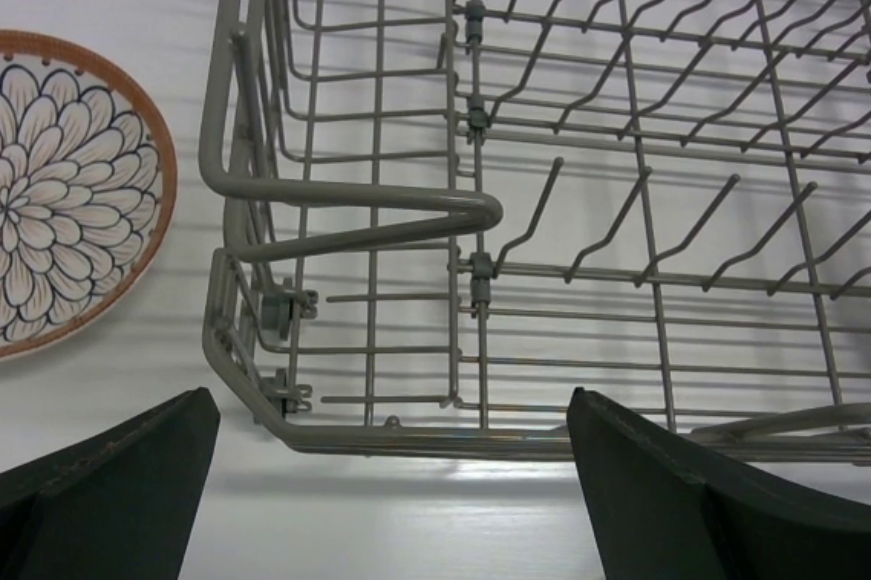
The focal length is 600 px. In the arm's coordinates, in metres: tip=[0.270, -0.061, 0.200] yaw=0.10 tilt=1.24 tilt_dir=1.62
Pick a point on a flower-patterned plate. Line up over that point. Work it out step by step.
Flower-patterned plate: at (48, 153)
Where the gripper would land: (368, 448)
Error right in the image: about -0.195 m
Error up in the image: about 0.200 m
Image right, in the arm's axes = (cos(yaw), sin(yaw)) = (cos(0.10), sin(0.10)) = (0.995, 0.100)
Image up, in the arm's axes = (-sin(yaw), cos(yaw)) = (-0.100, 0.995)
Move = error right * image right + error up * image up = -0.195 * (0.995, 0.100) + 0.200 * (-0.100, 0.995) = (-0.214, 0.179) m
New position = tip + move = (0.270, -0.061) + (-0.214, 0.179) = (0.056, 0.118) m
Distance to move = sqrt((-0.214)^2 + 0.179^2) = 0.279 m
Already lined up (within 0.02 m)? 0.279 >= 0.02, so no
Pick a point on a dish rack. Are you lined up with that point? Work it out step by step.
Dish rack: at (677, 126)
Where the gripper would land: (368, 448)
Error right in the image: about 0.229 m
Error up in the image: about 0.255 m
Image right, in the arm's axes = (cos(yaw), sin(yaw)) = (cos(0.10), sin(0.10)) = (0.995, 0.100)
Image up, in the arm's axes = (-sin(yaw), cos(yaw)) = (-0.100, 0.995)
Move = error right * image right + error up * image up = 0.229 * (0.995, 0.100) + 0.255 * (-0.100, 0.995) = (0.202, 0.277) m
New position = tip + move = (0.270, -0.061) + (0.202, 0.277) = (0.472, 0.216) m
Distance to move = sqrt(0.202^2 + 0.277^2) = 0.343 m
Lined up (within 0.02 m)? 0.343 >= 0.02, so no
